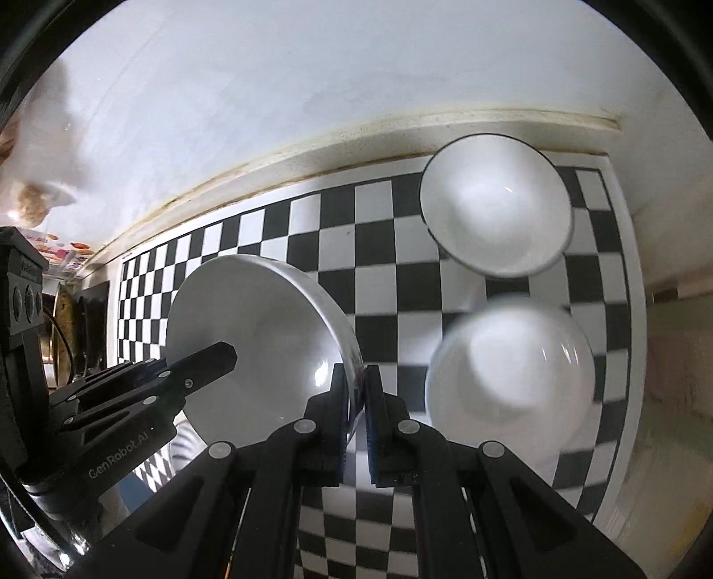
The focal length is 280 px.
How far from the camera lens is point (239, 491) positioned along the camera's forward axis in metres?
0.059

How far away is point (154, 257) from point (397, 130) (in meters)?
0.435

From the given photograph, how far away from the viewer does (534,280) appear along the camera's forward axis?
0.613ft

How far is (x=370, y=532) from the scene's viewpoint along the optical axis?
0.214 meters

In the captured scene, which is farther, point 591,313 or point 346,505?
point 346,505

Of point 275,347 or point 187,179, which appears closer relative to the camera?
point 275,347

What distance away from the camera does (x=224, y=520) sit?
4.5cm

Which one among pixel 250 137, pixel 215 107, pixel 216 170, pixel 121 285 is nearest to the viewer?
pixel 215 107

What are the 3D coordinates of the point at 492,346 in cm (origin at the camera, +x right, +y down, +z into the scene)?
(10.7, 3.3, 19.6)

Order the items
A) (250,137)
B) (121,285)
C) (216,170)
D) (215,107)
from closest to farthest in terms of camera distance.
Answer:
(215,107) < (250,137) < (216,170) < (121,285)

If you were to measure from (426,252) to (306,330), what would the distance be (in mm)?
124

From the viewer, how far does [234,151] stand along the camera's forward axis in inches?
8.83

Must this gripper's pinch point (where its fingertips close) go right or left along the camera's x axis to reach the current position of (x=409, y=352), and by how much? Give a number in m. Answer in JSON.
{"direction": "right", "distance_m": 0.042}

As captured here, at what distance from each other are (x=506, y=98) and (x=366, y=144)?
0.131m

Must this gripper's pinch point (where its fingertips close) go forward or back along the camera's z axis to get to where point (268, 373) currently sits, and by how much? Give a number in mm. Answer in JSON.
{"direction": "forward", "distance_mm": 35}

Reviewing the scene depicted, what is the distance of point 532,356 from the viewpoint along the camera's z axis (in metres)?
0.183

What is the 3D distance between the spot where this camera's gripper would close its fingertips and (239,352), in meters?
0.084

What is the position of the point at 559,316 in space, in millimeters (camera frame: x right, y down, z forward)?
(162, 10, 177)

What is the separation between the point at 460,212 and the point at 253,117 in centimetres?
19.2

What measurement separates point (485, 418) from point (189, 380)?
213 mm

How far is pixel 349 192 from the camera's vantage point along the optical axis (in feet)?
0.835

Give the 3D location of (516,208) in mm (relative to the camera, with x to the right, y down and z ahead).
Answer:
(134, -81, 193)

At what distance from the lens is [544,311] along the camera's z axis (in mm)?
182

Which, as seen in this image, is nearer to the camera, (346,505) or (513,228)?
(513,228)

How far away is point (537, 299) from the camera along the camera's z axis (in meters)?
0.185

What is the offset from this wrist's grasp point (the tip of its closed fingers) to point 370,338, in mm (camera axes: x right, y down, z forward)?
(11, -8, 105)

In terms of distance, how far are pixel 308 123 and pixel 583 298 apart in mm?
272
